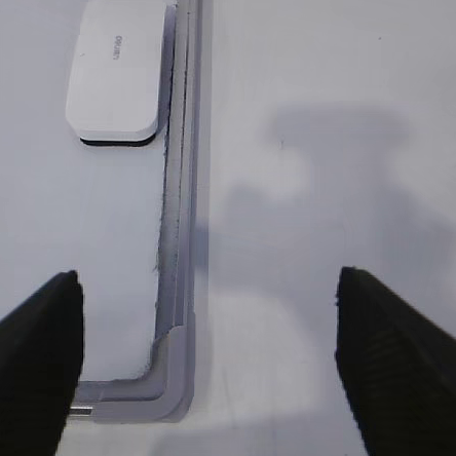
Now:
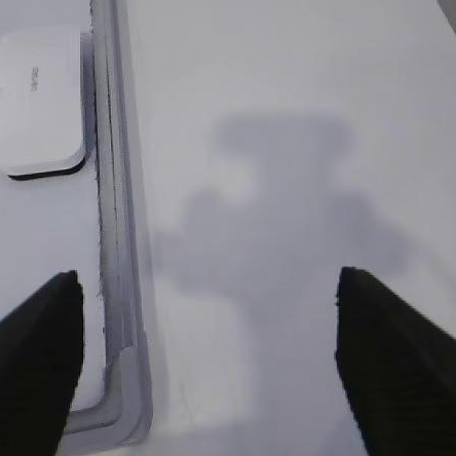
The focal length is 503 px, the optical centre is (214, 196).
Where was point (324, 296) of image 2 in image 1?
hidden
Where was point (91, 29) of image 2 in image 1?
[176, 3]
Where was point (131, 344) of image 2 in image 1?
[182, 323]
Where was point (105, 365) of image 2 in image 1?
[153, 339]
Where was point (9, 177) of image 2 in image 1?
[82, 141]
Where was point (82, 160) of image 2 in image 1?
[153, 135]
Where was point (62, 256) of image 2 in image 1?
[123, 226]
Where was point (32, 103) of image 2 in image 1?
[112, 71]
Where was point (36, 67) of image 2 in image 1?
[120, 35]
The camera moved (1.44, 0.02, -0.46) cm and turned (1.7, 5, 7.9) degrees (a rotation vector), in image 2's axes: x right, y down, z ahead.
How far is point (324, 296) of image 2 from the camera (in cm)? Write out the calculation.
In image 1: hidden, so can't triangulate
Depth by eye ≈ 32.4 cm
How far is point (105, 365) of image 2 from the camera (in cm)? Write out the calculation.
In image 1: (153, 339)
Lens distortion: small
Without the rotation = (153, 339) rotated by (-1.7, -5, -7.9) degrees = (129, 367)
Disparity in x = 129 − 105 = 24 px
Pixels from centre = 129 − 214 = -85 px
Depth = (focal length × move right − pixels from centre × move ahead) ÷ disparity = (503 × 1.44 − (-85) × (-0.46)) ÷ 24 = (724.32 − 39.1) ÷ 24 = 685.22 ÷ 24 = 28.6 cm
